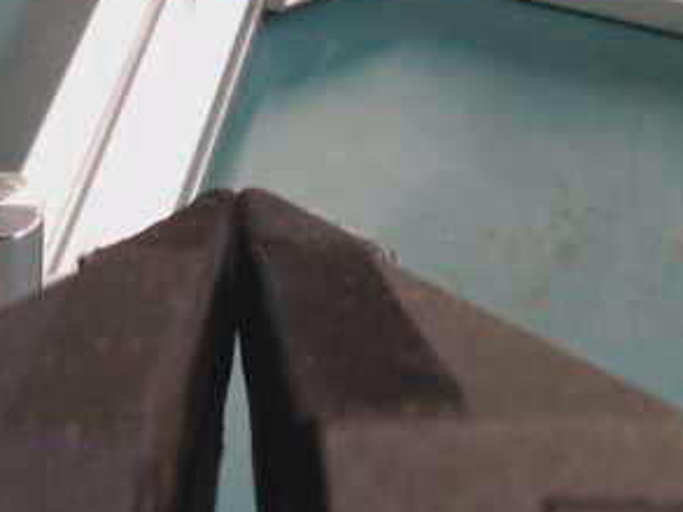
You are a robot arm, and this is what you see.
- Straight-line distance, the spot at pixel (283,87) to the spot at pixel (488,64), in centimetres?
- 5.0 cm
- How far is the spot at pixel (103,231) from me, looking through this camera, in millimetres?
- 262 mm
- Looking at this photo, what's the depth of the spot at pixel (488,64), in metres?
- 0.346 m
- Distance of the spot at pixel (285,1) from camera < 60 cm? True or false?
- true
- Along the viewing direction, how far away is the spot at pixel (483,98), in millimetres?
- 338 mm
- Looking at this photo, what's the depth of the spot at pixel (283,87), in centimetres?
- 32.9 cm
